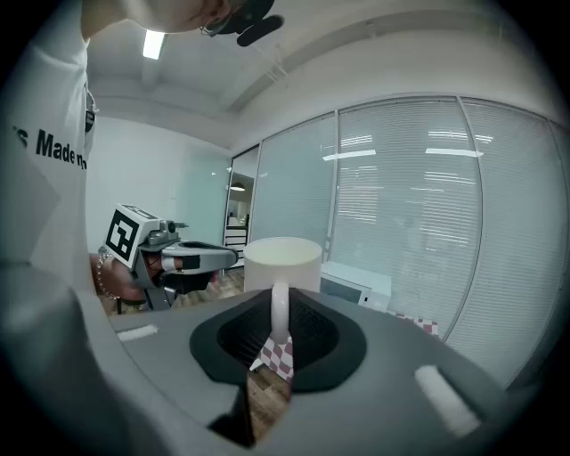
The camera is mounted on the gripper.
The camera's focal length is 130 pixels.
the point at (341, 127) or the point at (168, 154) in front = point at (341, 127)
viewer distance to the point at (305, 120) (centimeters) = 142
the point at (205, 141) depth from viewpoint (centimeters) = 231
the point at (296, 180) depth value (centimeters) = 151
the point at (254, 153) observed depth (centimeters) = 236
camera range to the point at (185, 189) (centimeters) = 215
